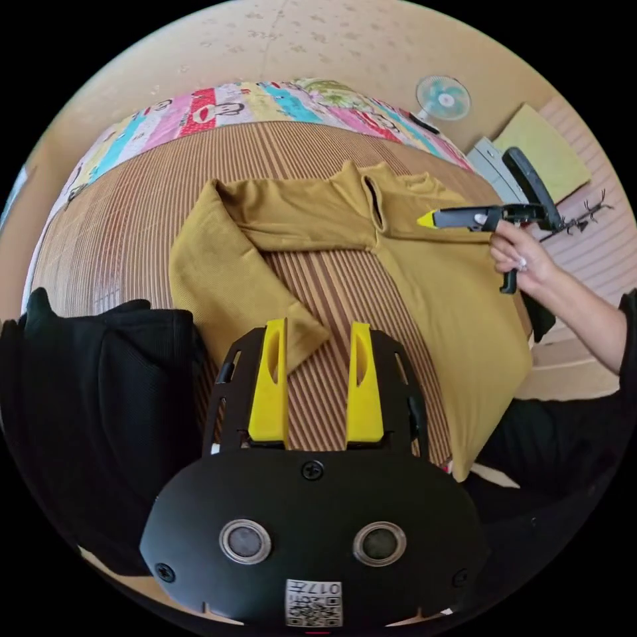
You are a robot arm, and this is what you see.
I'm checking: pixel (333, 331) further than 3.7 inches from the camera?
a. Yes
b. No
a. Yes

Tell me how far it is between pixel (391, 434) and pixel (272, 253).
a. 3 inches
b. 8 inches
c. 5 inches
b. 8 inches

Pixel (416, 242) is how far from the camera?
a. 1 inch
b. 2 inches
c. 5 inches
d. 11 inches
d. 11 inches

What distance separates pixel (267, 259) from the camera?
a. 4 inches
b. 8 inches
b. 8 inches

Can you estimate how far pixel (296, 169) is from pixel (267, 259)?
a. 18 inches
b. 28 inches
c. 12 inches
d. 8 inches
d. 8 inches

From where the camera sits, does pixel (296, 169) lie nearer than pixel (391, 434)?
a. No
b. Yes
a. No

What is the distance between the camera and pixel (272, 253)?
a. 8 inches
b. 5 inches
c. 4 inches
a. 8 inches

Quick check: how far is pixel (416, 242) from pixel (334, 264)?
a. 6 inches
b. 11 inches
a. 6 inches

